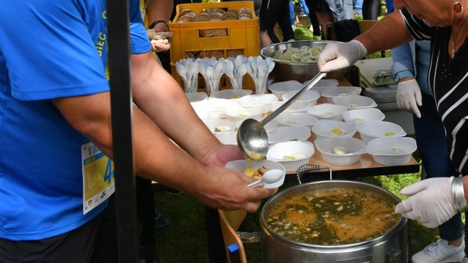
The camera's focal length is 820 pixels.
Estimate the distance from the camera to the metal ladle. In feet, please. Leave out the unit.
Answer:
8.4
What is the distance between the camera and the name badge (feet)? Leave out the unit.
Answer:
6.9
At what distance from the camera does the orange crate near [214, 45] appear (feet)? Leave out the unit.
Answer:
11.5
Estimate how far from the lens the surface at [462, 154] is. In feet, please. Leave out the unit.
Answer:
7.3
Tell me the distance from the viewpoint to the large metal pot near [295, 66]. In feet, please. Leave out the unit.
Answer:
11.2
So how far away from us is the surface at [246, 69] in this picture (feet)? Leave out the unit.
Answer:
10.8
